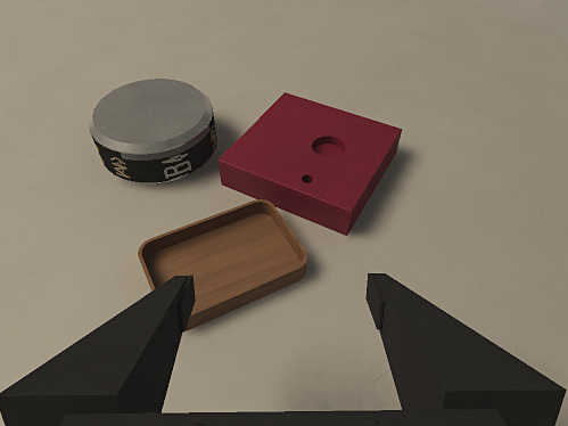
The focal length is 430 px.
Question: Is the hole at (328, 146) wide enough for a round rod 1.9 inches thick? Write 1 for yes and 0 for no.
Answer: 0

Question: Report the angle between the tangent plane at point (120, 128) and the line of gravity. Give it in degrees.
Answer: approximately 90°

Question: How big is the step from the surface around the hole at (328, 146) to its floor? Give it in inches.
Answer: approximately 0.3 inches

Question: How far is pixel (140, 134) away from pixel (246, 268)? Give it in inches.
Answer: approximately 4.5 inches

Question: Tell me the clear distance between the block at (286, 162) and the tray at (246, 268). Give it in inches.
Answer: approximately 0.3 inches

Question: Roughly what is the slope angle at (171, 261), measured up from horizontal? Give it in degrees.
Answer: approximately 0°

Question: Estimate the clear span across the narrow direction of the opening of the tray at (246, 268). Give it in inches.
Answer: approximately 2.2 inches

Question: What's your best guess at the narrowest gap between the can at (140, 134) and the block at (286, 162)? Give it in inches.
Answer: approximately 0.8 inches

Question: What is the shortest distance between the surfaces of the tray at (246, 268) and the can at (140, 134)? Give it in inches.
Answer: approximately 2.0 inches

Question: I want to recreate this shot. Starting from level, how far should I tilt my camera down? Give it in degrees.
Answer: approximately 48°

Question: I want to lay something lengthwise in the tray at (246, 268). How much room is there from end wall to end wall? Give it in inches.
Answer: approximately 3.2 inches

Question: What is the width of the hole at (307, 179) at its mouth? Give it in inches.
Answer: approximately 0.3 inches

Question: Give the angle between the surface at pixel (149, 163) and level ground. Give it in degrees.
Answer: approximately 90°

